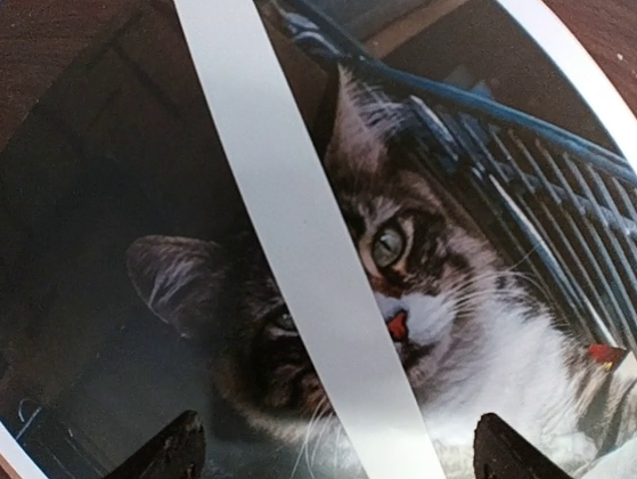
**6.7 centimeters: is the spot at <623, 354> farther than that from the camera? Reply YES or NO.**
YES

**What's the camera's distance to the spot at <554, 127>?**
10.9 centimeters

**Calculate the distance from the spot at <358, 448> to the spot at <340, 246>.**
6.8 centimeters

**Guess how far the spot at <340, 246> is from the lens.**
11.3 centimeters

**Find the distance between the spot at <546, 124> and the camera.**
10.9 centimeters

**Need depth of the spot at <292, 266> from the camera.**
11.4 centimeters

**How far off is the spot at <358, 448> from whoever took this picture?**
11.5 centimeters

